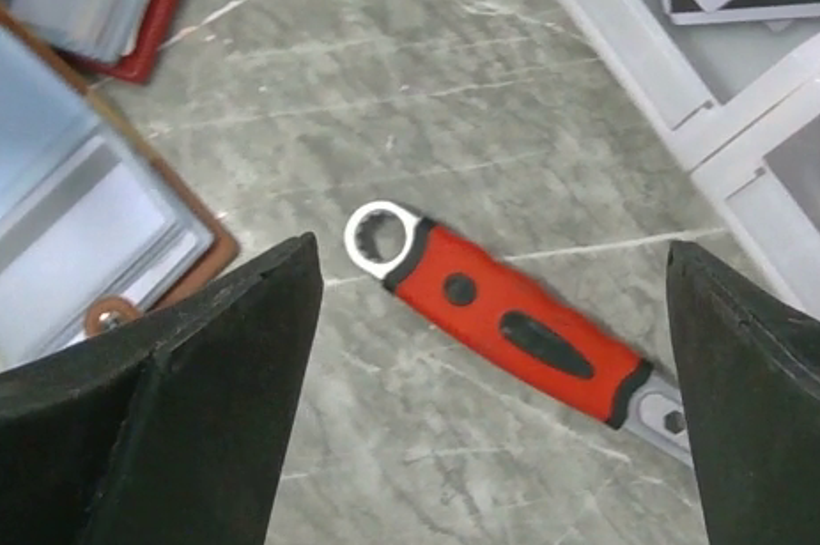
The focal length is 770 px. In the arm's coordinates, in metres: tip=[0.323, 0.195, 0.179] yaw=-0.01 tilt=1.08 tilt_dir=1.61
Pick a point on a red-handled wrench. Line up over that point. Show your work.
Red-handled wrench: pixel (514, 324)
Where the gripper would land: (544, 291)
Offset right in the picture ≈ -0.012 m
Offset up in the picture ≈ -0.012 m
Picture right, in the arm's axes = (cos(yaw), sin(yaw)) = (cos(-0.01), sin(-0.01)) = (1.000, -0.010)
Picture up, in the arm's axes = (-sin(yaw), cos(yaw)) = (0.010, 1.000)
Move = offset right · picture right + offset up · picture up = -0.012 · (1.000, -0.010) + (-0.012) · (0.010, 1.000) = (-0.012, -0.012) m
Target = tip + move = (0.323, 0.195) + (-0.012, -0.012) = (0.311, 0.183) m
Length of the move = √((-0.012)² + (-0.012)²) = 0.017 m
Already lined up (within 0.02 m)? 0.017 < 0.02, so yes
